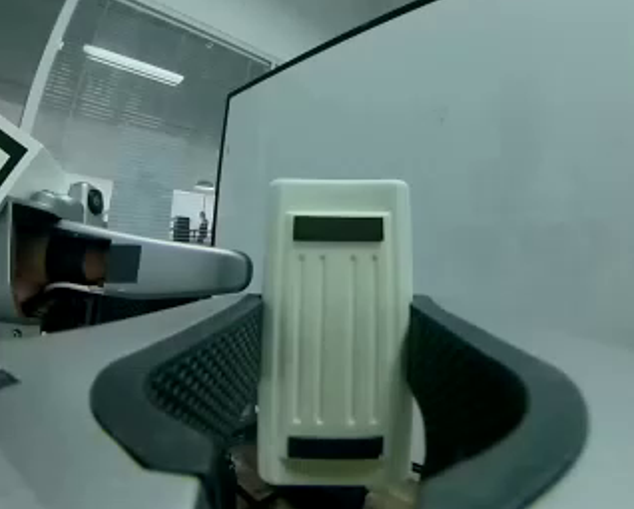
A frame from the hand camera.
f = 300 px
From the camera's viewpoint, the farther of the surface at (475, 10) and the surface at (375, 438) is the surface at (475, 10).
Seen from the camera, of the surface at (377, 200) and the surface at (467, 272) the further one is the surface at (467, 272).
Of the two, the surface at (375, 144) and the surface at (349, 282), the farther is the surface at (375, 144).
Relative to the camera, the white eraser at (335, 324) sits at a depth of 0.105 metres.
